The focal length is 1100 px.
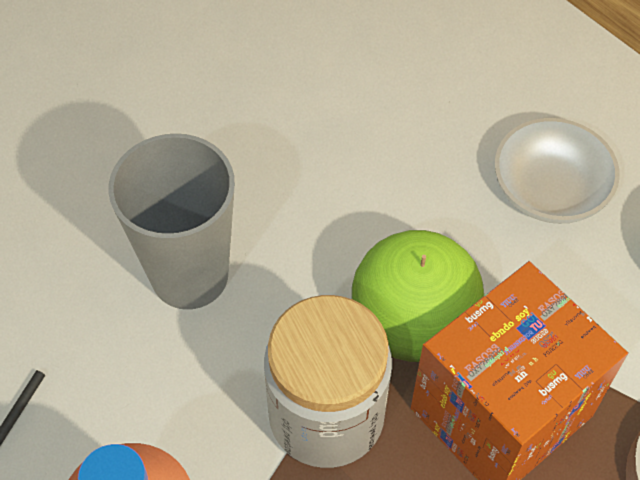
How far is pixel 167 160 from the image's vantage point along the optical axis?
0.671 metres

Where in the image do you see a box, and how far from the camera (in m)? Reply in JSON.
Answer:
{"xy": [514, 376], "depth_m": 0.591}

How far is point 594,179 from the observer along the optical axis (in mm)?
763

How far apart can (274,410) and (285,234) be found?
0.160 meters

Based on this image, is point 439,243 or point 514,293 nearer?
point 514,293

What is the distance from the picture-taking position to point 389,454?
2.184 feet

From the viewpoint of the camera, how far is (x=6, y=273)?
731mm

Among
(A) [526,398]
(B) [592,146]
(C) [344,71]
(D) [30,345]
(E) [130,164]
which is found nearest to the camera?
(A) [526,398]

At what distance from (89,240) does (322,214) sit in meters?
0.159

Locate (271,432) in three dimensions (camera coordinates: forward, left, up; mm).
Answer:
(674, 30, -118)

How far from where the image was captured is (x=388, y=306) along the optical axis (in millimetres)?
645

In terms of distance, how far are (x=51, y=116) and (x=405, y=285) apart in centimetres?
31.3

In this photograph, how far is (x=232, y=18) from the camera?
0.848 metres

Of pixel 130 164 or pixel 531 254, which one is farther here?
pixel 531 254

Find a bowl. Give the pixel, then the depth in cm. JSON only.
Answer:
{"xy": [556, 170], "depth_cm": 77.1}

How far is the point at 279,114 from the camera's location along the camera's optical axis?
2.626 feet

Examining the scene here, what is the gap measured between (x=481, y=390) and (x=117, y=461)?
0.199 meters

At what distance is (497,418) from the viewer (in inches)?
22.80

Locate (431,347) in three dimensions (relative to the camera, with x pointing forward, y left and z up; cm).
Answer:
(60.0, -6.1, -5.9)
